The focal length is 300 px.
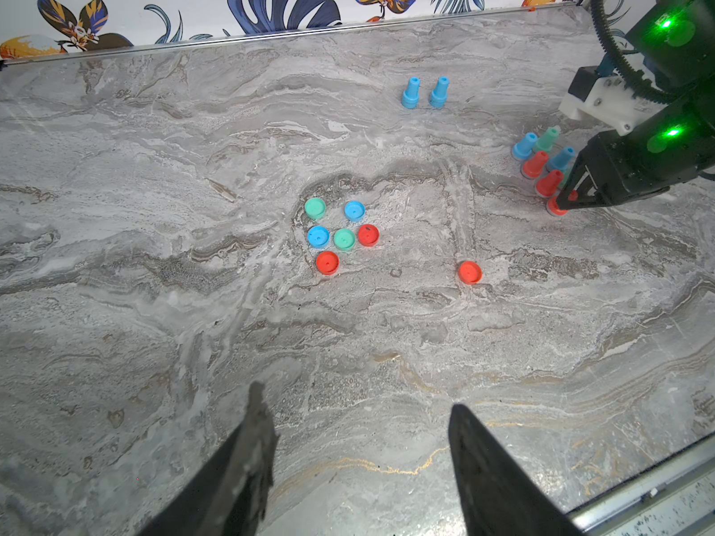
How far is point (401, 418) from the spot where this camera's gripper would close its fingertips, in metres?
0.223

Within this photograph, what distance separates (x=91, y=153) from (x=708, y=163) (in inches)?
26.45

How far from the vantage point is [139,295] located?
0.326 metres

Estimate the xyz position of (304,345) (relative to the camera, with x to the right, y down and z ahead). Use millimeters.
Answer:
(-55, 74, 317)

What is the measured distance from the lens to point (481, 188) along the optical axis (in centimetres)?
41.5

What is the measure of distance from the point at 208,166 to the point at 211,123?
76 mm

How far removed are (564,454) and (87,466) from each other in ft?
1.408

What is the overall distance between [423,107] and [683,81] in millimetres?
305

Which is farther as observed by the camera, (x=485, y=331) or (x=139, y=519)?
(x=485, y=331)

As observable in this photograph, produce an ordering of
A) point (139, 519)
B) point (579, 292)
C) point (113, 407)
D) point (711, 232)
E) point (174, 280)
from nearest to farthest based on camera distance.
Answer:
1. point (139, 519)
2. point (113, 407)
3. point (174, 280)
4. point (579, 292)
5. point (711, 232)

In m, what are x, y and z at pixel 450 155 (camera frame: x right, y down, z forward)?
(0.138, -0.158, 0.436)

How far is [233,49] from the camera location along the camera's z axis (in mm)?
499

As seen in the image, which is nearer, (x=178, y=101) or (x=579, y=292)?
(x=579, y=292)

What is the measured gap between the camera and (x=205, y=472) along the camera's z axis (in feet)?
0.233

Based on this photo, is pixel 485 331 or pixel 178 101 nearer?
pixel 485 331

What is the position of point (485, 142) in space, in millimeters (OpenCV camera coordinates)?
(196, -182, 450)

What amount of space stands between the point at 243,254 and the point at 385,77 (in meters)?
0.370

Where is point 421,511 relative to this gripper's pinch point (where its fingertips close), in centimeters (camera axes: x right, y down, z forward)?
(5.4, 15.1, 17.3)

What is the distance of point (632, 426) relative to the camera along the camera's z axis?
0.309 m

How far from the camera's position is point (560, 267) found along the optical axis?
0.374 m

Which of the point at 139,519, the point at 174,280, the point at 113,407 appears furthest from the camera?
the point at 174,280

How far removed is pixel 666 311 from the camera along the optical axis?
14.18 inches

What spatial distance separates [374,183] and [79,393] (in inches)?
14.70

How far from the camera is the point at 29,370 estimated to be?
29.1 centimetres

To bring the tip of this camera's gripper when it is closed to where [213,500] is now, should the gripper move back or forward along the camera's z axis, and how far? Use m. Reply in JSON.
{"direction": "back", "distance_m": 0.033}

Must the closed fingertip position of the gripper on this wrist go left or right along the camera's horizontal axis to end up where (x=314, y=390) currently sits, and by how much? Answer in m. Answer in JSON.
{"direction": "left", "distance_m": 0.043}

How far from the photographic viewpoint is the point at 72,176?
1.239ft
